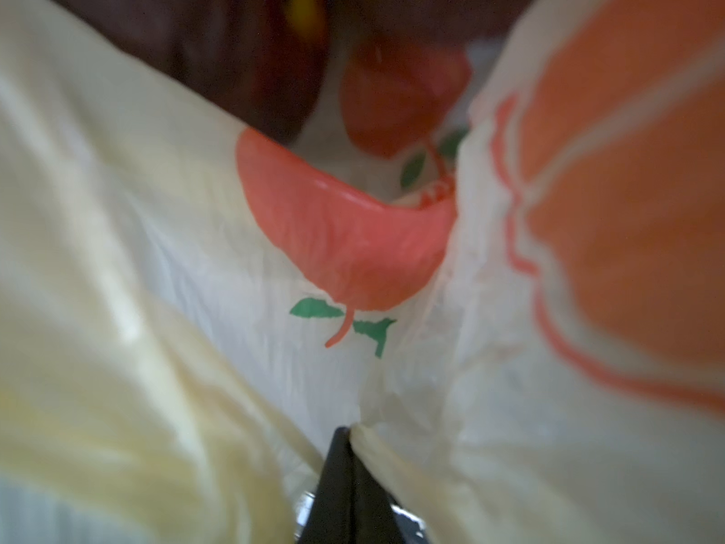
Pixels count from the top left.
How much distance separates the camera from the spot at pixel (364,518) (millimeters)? 62 millimeters
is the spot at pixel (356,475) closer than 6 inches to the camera yes
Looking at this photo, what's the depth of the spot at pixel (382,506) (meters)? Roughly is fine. 0.06 meters
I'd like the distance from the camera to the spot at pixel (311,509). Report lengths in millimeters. 63 millimeters
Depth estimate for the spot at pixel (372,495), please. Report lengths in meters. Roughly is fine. 0.07 meters
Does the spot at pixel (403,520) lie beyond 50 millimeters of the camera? yes
